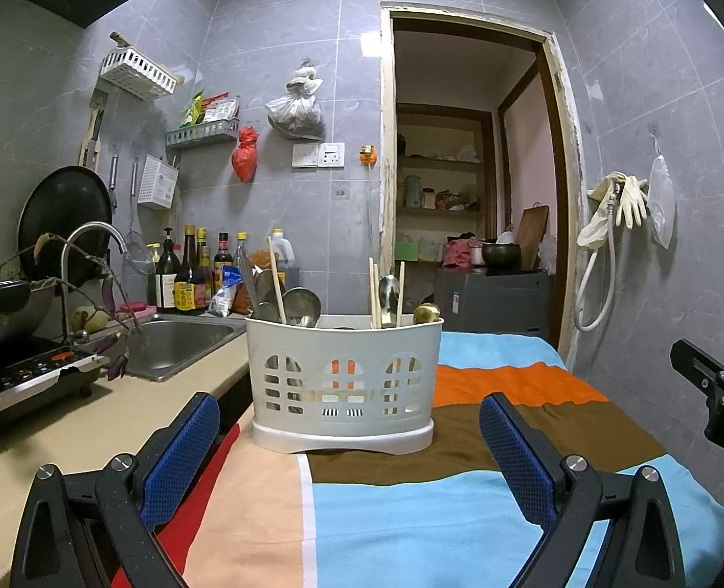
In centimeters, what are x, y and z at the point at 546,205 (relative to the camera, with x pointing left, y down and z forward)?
(-98.7, -47.6, 142.5)

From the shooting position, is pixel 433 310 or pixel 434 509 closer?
pixel 434 509

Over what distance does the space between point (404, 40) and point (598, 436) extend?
2.173 meters

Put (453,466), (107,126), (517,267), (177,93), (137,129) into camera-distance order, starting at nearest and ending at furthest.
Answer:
(453,466)
(107,126)
(137,129)
(177,93)
(517,267)

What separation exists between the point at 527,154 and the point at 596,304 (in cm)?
111.3

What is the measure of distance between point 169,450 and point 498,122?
8.380 ft

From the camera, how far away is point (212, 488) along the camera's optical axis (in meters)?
0.195

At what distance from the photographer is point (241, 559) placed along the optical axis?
0.128 metres

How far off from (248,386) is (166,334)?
1.470ft

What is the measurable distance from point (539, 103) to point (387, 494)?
1917mm

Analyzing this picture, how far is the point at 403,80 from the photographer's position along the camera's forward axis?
2004 millimetres

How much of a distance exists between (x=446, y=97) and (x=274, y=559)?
261.0 cm

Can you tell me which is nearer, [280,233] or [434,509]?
[434,509]

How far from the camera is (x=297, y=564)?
0.434 ft

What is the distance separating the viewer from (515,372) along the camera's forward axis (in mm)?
479

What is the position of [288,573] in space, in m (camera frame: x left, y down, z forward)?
(0.041, 0.163, 0.124)

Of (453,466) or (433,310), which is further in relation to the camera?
(433,310)

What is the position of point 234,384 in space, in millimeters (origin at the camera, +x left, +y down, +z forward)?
(193, 137, 436)

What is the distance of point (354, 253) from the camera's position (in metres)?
0.990

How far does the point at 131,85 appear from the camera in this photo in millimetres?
567

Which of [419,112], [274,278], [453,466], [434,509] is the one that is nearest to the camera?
[434,509]

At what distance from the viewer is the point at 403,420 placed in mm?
276

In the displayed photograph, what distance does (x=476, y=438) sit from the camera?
0.288 m
